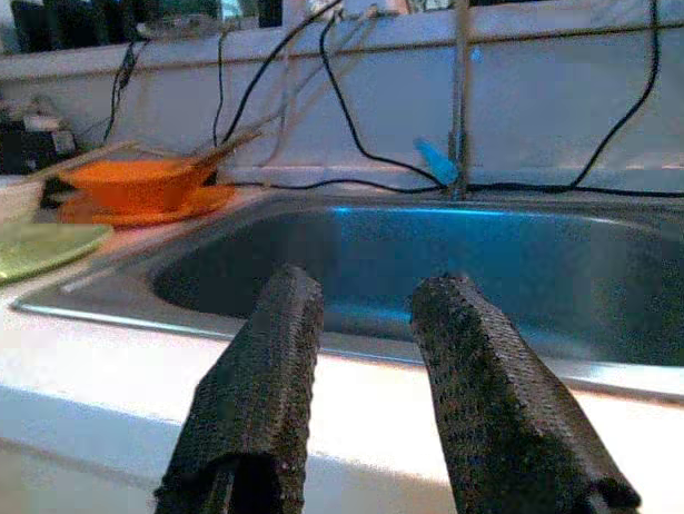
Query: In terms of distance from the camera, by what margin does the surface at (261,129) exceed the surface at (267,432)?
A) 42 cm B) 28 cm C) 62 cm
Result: C
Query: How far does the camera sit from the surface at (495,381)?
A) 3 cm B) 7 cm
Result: B
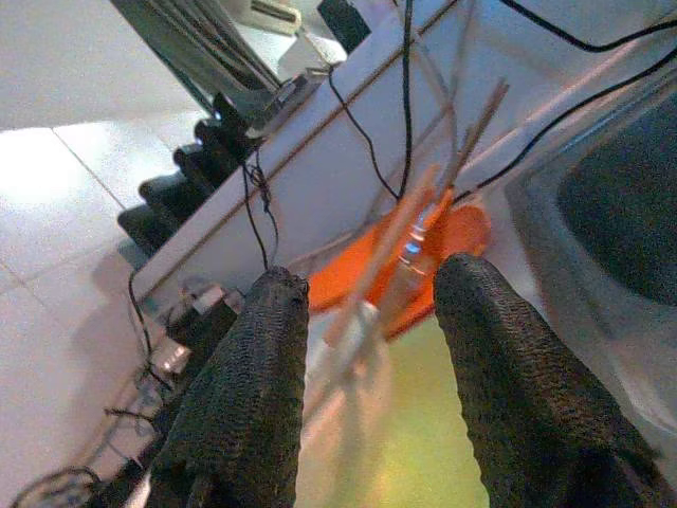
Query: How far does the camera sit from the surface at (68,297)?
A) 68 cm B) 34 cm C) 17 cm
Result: A
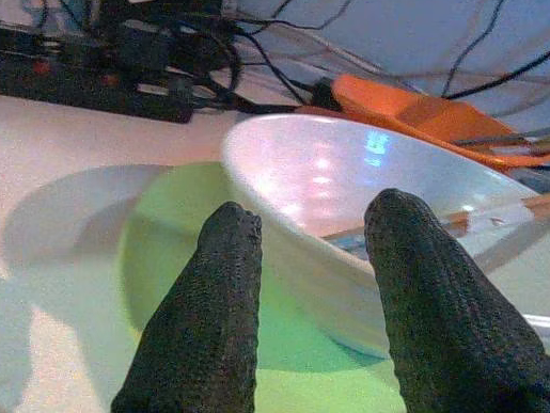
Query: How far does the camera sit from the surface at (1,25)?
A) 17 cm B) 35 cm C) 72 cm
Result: B
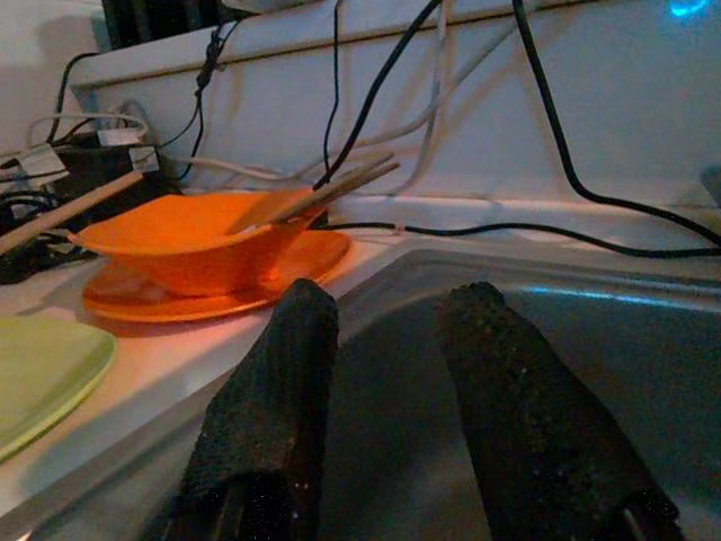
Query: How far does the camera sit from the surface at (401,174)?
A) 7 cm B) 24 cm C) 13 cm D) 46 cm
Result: D
